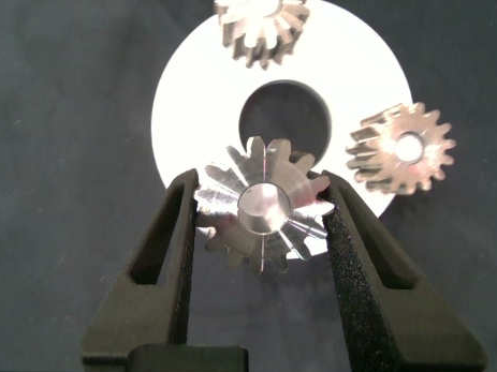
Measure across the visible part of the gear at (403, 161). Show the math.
Real span ≈ 3.9 cm
Opposite edges: (389, 110), (413, 192)
Apparent span = √((413 − 389)² + (192 − 110)²) = 85 px
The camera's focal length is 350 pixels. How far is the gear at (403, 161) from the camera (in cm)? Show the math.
Depth = focal length × real span / apparent span = 350 × 3.9 / 85 = 16.1 cm
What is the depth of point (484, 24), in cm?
19.2
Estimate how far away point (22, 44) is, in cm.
18.2
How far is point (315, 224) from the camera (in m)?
0.105
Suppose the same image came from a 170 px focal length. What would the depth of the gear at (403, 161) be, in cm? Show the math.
Depth = focal length × real span / apparent span = 170 × 3.9 / 85 = 7.8 cm
